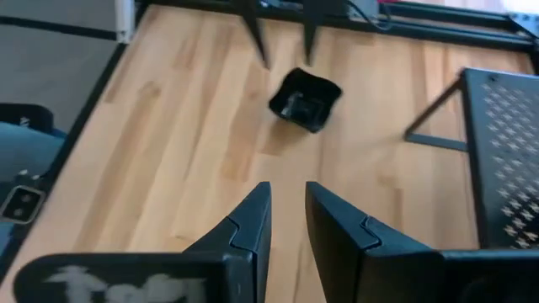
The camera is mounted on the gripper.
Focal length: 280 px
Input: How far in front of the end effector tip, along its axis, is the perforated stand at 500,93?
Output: ~18.1 cm.
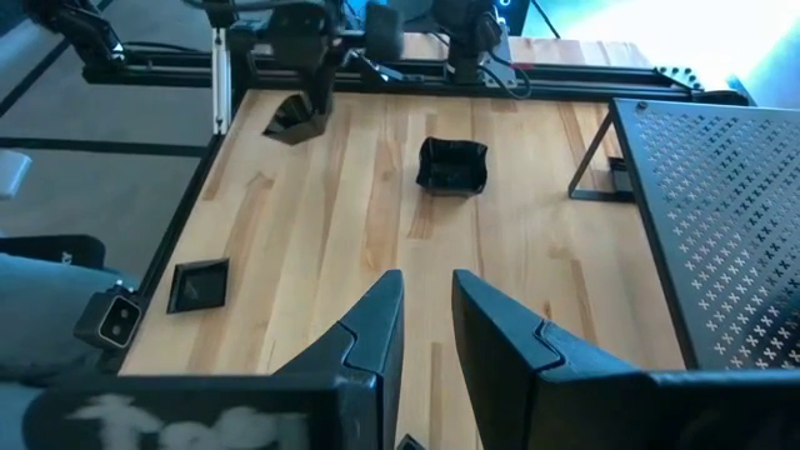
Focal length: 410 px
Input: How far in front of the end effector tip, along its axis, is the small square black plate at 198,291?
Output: ~30.7 cm.
